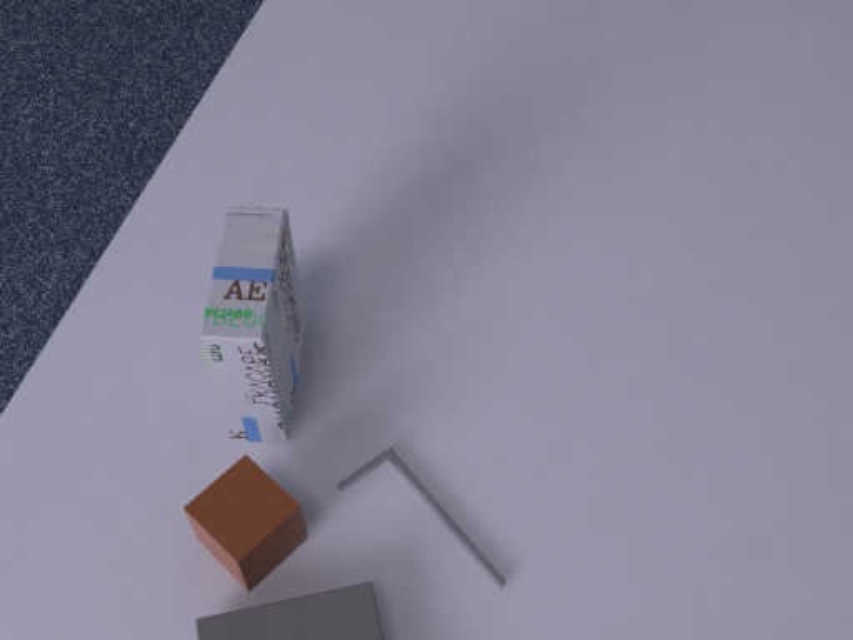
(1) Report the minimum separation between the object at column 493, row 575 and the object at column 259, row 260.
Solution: 0.022 metres
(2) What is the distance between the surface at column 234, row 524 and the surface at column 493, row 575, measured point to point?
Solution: 0.077 metres
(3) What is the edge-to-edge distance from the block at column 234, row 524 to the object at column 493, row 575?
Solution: 0.017 metres
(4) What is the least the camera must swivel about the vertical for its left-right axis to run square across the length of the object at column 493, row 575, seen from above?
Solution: 38 degrees
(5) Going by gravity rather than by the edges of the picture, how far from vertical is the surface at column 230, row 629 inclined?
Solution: 90 degrees
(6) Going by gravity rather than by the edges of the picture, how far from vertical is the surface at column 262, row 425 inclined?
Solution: 0 degrees
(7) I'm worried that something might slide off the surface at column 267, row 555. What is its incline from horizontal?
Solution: 90 degrees
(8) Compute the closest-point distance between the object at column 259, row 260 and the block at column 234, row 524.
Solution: 0.016 metres
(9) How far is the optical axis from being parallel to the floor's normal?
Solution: 34 degrees
